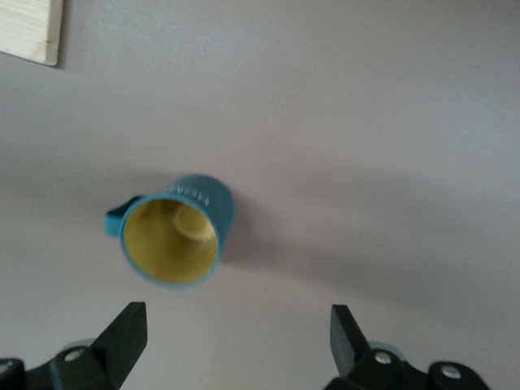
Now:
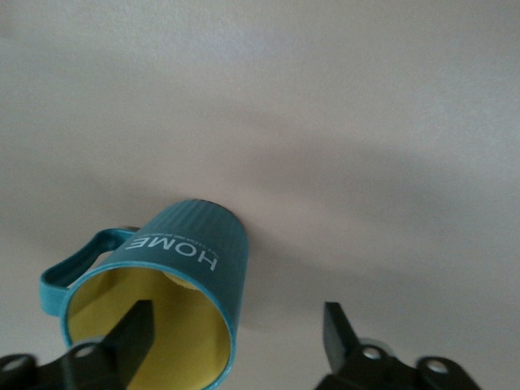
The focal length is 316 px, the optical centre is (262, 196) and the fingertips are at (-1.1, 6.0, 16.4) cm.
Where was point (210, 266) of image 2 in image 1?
[204, 203]
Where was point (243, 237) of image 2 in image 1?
[229, 199]
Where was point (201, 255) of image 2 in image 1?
[199, 196]
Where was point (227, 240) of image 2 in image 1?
[216, 195]
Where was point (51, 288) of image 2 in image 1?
[112, 217]
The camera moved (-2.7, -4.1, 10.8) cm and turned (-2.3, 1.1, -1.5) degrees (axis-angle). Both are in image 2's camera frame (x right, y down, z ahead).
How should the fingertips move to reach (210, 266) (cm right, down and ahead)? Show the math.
Match in image 1: (204, 203)
Lens distortion: small
Without the rotation = (204, 203) rotated by (2.3, -1.1, 1.5) degrees = (198, 189)
Disparity in y = 189 - 266 = -77 px
Pixels from centre = 189 - 196 = -7 px
Depth = (focal length * move down - pixels from centre * move ahead) / disparity = (316 * (-4.1) - (-7) * 10.8) / (-77) = (-1295.6 - (-75.6)) / (-77) = -1220 / (-77) = 15.8 cm
Right of the camera = (x - centre x) * depth / focal length = (210 - 262) * 15.8 / 316 = -2.6 cm
Down from the camera = (y - centre y) * depth / focal length = (266 - 196) * 15.8 / 316 = 3.5 cm
Offset = (right, down, depth) - fingertips = (-2.6, 3.5, 15.8) - (-1.1, 6.0, 16.4) = (-1.5, -2.5, -0.6) cm
Would the fingertips close on that exact spot? no
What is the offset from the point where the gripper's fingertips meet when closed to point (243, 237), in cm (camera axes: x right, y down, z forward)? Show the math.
Match in image 1: (229, 199)
Lens distortion: small
Without the rotation = (229, 199) rotated by (2.3, -1.1, 1.5) degrees = (223, 185)
Disparity in y = 185 - 237 = -52 px
Pixels from centre = 185 - 196 = -11 px
Depth = (focal length * move down - pixels from centre * move ahead) / disparity = (316 * (-4.1) - (-11) * 10.8) / (-52) = (-1295.6 - (-118.8)) / (-52) = -1176.8 / (-52) = 22.6 cm
Right of the camera = (x - centre x) * depth / focal length = (243 - 262) * 22.6 / 316 = -1.4 cm
Down from the camera = (y - centre y) * depth / focal length = (237 - 196) * 22.6 / 316 = 2.9 cm
Offset = (right, down, depth) - fingertips = (-1.4, 2.9, 22.6) - (-1.1, 6.0, 16.4) = (-0.3, -3.1, 6.2) cm
Would the fingertips close on that exact spot? no
